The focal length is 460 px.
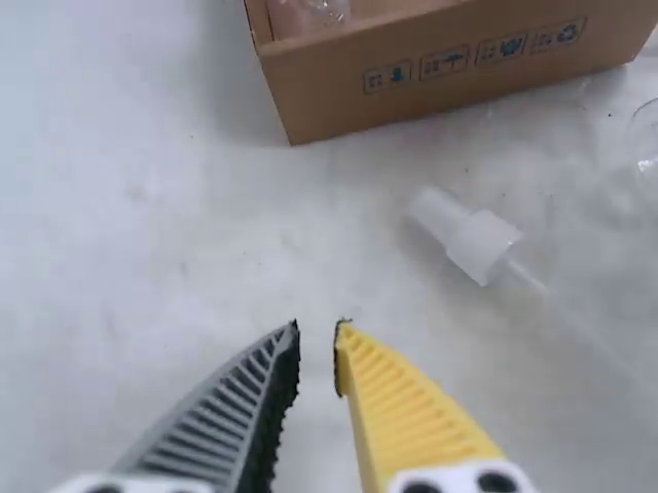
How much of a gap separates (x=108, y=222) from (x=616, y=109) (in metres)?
0.22

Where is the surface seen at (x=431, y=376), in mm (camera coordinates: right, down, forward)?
(35, 44, 160)

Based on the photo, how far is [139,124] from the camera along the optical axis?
0.22m

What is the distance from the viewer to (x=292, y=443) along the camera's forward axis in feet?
0.51

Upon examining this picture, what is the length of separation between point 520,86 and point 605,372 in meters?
0.12

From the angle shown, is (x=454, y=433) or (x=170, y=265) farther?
(x=170, y=265)

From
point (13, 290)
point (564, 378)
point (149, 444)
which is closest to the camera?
point (149, 444)

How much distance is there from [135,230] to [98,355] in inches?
2.07

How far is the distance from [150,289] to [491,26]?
16.5 centimetres

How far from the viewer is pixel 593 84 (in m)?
0.20

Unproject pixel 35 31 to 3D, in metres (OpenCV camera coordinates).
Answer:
(-0.164, -0.120, 0.258)

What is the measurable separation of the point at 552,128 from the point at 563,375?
0.333ft

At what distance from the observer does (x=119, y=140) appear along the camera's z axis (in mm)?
218

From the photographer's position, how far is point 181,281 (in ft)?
0.60

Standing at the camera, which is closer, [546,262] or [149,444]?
[149,444]

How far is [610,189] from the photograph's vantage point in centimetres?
18.1

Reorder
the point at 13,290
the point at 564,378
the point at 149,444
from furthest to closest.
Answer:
the point at 13,290 → the point at 564,378 → the point at 149,444

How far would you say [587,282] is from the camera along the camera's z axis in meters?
0.17

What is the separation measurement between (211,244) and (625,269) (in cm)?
15.7

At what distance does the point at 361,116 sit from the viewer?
0.20 meters

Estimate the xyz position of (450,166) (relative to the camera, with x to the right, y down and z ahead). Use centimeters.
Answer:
(5.0, -3.3, 19.3)

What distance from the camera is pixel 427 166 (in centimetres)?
19.4

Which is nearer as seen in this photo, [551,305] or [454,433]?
[454,433]
